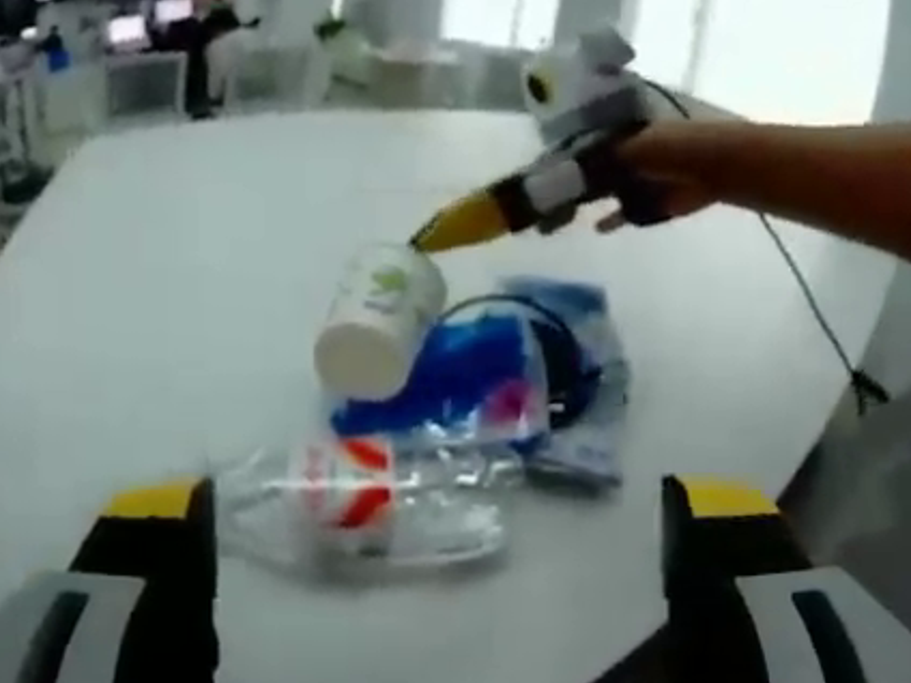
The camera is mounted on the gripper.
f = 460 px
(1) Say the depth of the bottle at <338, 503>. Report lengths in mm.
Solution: Roughly 178 mm.
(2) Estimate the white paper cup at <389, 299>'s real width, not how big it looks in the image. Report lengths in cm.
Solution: Best guess: 5.2 cm.
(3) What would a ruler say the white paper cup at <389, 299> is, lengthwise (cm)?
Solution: 9.8 cm or so.
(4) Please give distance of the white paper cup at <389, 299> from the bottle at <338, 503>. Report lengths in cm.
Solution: My estimate is 11.1 cm.
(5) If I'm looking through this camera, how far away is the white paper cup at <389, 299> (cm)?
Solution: That's 24.5 cm.
